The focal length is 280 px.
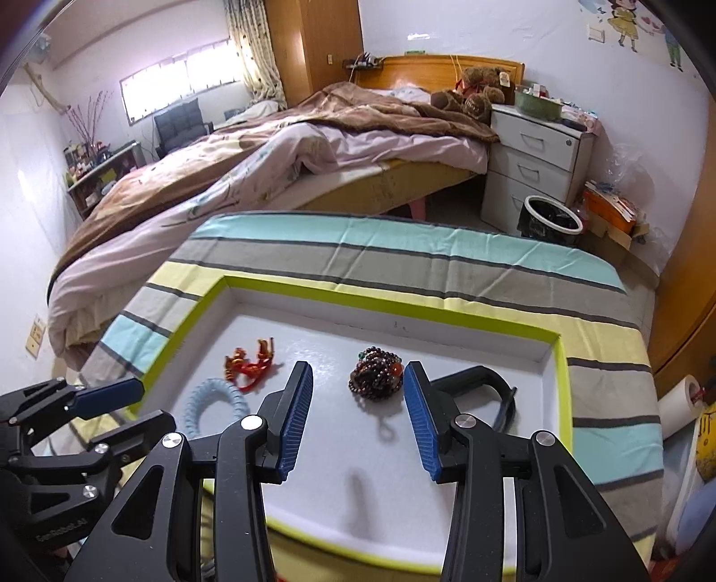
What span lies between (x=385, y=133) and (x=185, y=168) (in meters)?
0.832

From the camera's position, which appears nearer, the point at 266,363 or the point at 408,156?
the point at 266,363

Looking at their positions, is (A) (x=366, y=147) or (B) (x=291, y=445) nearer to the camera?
(B) (x=291, y=445)

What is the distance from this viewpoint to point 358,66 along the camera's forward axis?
1599 millimetres

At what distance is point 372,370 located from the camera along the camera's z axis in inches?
6.33

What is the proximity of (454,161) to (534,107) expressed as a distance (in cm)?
42.6

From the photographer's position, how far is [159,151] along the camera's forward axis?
5.492ft

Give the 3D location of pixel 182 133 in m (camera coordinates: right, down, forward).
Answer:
(-1.541, -1.492, 1.756)

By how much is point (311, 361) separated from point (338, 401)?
0.126 feet

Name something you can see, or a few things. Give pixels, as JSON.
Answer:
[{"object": "black band", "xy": [488, 380]}, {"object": "bin", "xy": [552, 220]}, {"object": "dark bead bracelet", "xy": [376, 381]}, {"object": "pale blue coil bracelet", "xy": [215, 394]}]

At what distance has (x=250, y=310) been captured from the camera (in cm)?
23.7

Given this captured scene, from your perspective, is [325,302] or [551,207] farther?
[551,207]

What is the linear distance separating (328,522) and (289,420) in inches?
3.67

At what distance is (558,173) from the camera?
75.5 cm

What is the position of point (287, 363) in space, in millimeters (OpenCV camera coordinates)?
(-50, 46, 196)

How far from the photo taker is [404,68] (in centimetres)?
140.2

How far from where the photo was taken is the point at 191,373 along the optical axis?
0.194m

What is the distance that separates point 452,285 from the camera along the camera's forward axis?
0.773 ft
